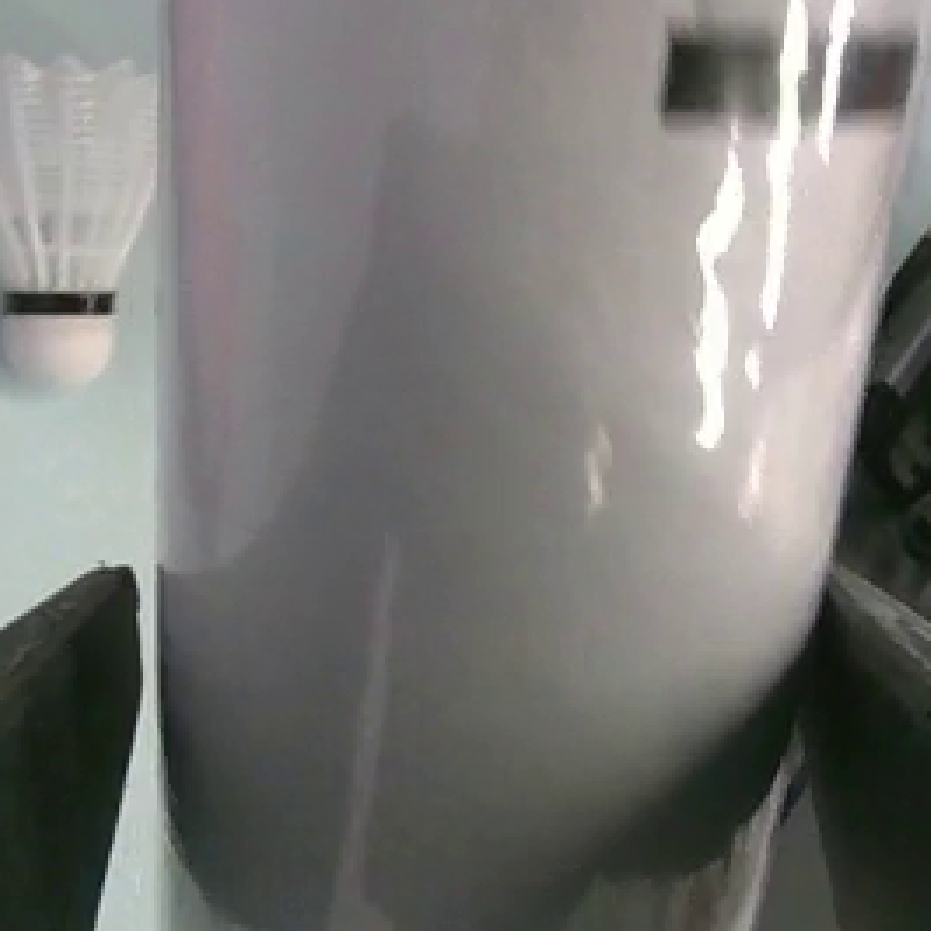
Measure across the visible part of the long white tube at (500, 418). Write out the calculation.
Actual size ≈ 5.7 cm
Edge pixels: (171, 416), (853, 422)
Size in pixels = √((853 - 171)² + (422 - 416)²) = 682 px
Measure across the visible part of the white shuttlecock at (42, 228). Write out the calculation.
Actual size ≈ 7.9 cm
Edge pixels: (42, 64), (42, 383)
Size in pixels = 383 - 64 = 319 px
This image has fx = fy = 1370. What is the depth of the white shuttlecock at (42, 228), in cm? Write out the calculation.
Distance = focal length · actual size / size in pixels = 1370 · 7.9 / 319 = 33.9 cm
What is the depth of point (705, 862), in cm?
12.1
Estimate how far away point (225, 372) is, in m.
0.106
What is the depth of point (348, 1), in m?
0.091
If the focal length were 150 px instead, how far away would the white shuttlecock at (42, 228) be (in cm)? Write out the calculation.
Distance = focal length · actual size / size in pixels = 150 · 7.9 / 319 = 3.7 cm
